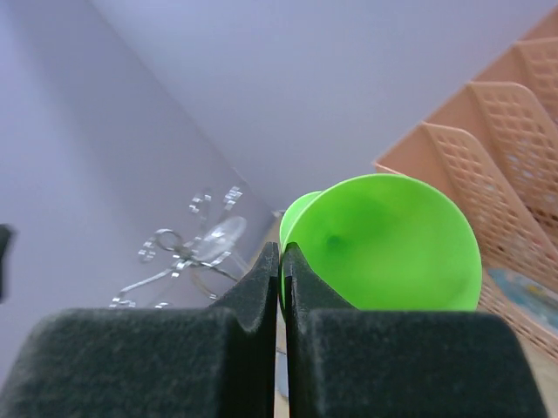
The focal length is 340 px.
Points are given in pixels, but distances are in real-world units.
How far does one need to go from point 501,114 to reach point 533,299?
9.73 inches

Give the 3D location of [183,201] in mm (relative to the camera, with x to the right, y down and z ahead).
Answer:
(-268, -32, 905)

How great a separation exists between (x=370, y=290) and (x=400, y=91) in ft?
1.791

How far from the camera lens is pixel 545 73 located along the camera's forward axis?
1.387 ft

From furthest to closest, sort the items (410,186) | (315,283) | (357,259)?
(357,259)
(410,186)
(315,283)

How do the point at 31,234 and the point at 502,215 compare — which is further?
the point at 31,234

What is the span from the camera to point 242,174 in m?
1.036

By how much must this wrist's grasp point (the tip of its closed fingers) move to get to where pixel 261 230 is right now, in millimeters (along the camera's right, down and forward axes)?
(-70, 36, 929)

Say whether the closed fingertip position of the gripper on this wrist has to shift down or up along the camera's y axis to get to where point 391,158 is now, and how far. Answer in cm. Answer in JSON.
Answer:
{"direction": "up", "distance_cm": 8.6}

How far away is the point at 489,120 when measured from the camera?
444 mm

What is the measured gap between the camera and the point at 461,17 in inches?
19.49

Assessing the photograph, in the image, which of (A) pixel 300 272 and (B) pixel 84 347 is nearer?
(B) pixel 84 347

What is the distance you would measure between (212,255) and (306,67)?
47.0 centimetres

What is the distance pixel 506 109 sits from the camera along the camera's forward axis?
40.8cm

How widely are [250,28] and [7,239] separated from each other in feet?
1.872

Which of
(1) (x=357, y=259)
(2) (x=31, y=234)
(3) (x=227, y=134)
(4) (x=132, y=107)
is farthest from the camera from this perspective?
(3) (x=227, y=134)

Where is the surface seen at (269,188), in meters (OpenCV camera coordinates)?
(-0.045, -0.075, 1.031)

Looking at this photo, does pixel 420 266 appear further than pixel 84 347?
Yes

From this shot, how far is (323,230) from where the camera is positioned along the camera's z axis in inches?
6.77

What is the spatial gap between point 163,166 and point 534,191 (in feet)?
2.556

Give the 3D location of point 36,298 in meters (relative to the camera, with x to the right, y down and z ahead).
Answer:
(-0.491, 0.167, 0.667)

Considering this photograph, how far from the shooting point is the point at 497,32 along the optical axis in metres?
0.489

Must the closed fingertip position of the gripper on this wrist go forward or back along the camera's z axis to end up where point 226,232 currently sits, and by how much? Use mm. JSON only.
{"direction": "forward", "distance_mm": 231}

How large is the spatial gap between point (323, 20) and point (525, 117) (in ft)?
1.198

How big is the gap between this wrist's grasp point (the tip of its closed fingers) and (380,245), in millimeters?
54

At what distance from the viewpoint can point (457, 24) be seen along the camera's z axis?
504 millimetres

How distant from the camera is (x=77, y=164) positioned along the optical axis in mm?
742
